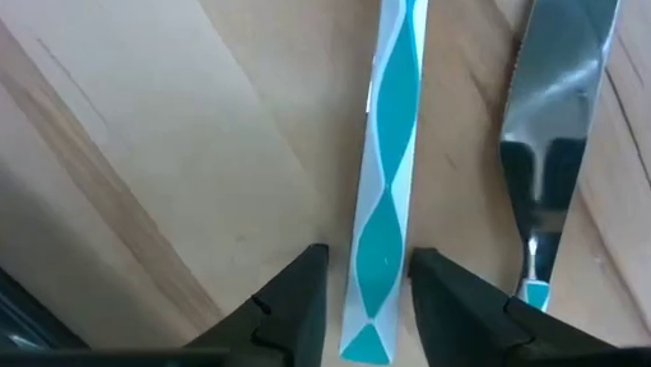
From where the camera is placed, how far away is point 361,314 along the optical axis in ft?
0.290

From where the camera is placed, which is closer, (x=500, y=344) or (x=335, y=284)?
(x=500, y=344)

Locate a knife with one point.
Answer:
[561, 121]

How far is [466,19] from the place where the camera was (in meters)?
0.080

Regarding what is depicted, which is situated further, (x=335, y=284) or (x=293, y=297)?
(x=335, y=284)

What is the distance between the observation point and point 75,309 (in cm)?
10.7

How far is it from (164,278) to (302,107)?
53 mm

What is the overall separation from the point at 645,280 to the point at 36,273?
0.475 feet

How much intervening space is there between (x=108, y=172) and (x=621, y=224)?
0.112 m

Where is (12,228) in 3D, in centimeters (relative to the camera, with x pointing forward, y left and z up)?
(10.2, 7.6, -1.1)

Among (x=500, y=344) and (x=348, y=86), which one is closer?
(x=500, y=344)

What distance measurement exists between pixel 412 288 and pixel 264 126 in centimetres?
5.2

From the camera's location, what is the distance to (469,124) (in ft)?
0.279

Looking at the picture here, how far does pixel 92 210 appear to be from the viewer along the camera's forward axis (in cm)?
9.8

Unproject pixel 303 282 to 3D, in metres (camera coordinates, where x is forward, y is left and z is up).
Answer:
(0.081, 0.004, -0.019)

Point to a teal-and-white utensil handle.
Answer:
(389, 187)

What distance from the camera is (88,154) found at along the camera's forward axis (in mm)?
94

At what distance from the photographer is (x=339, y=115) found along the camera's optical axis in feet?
0.279

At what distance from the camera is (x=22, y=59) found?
8.9 centimetres
